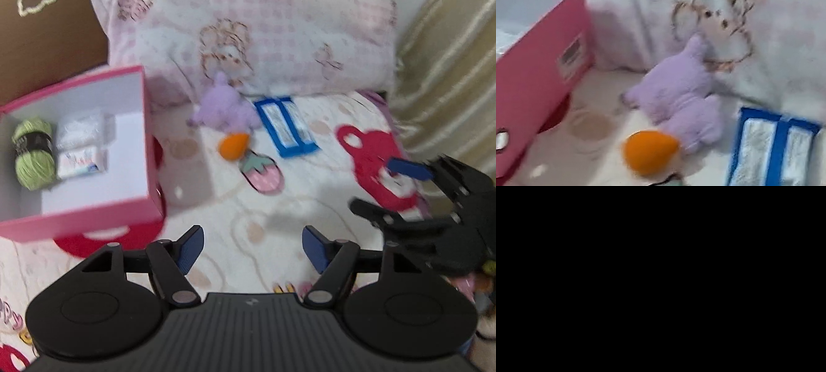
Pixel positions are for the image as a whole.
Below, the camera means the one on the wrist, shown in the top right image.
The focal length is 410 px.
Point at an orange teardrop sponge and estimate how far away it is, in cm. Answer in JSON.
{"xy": [649, 153], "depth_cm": 36.6}
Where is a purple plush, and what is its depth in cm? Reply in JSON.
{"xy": [686, 98], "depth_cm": 39.5}
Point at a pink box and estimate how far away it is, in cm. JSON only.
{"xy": [517, 108], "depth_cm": 36.6}
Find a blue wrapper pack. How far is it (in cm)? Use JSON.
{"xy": [769, 167], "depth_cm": 36.6}
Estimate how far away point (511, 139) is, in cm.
37.1
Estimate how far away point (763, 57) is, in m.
0.414
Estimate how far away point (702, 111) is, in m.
0.390
